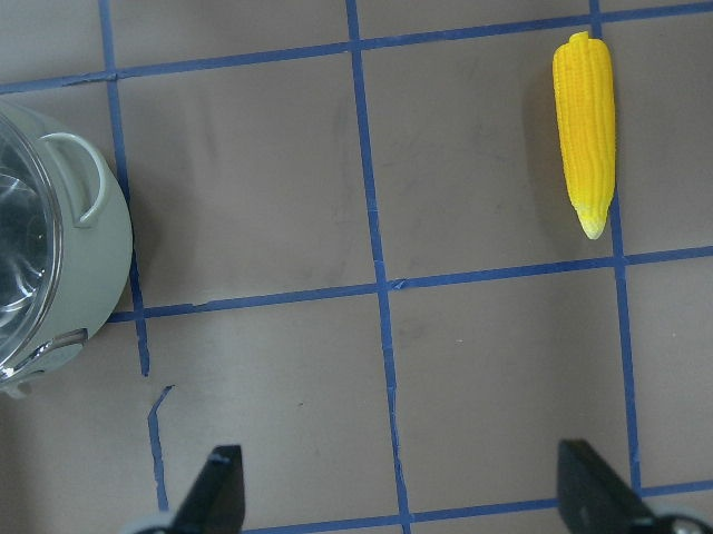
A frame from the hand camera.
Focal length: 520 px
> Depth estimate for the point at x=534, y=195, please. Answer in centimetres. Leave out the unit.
50.6
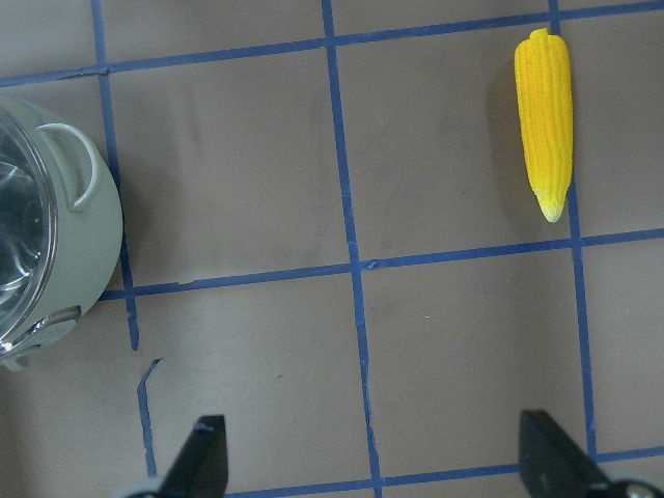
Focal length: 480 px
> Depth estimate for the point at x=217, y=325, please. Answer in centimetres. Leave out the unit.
51.8
